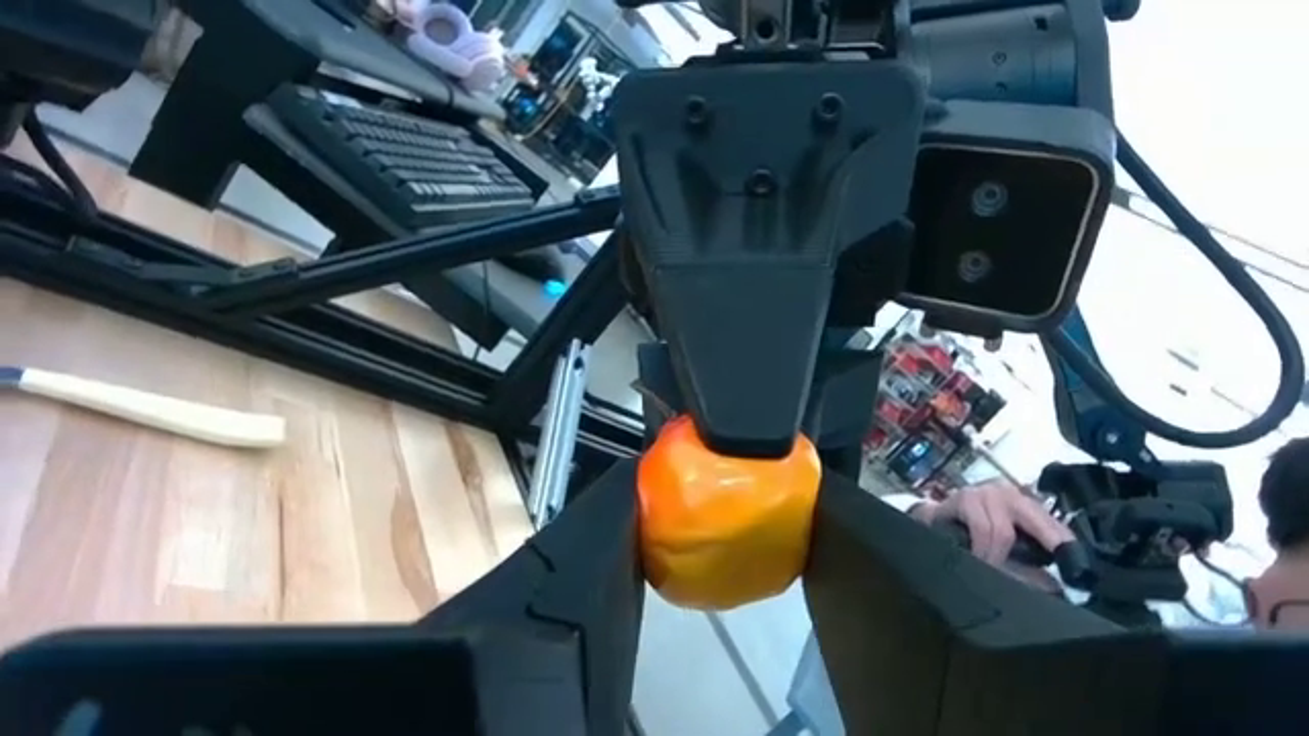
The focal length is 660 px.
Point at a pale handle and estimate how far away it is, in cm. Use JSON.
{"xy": [144, 403], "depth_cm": 32.1}
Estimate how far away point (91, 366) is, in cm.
32.6
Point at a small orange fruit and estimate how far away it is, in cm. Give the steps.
Location: (727, 512)
Edges: (638, 504), (810, 529)
Apparent size = √((810 - 638)² + (529 - 504)²) = 174 px
Actual size ≈ 2.4 cm
Distance from the camera = focal length · actual size / apparent size = 660 · 2.4 / 174 = 9.1 cm
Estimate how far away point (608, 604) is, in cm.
7.0
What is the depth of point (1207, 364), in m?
3.229
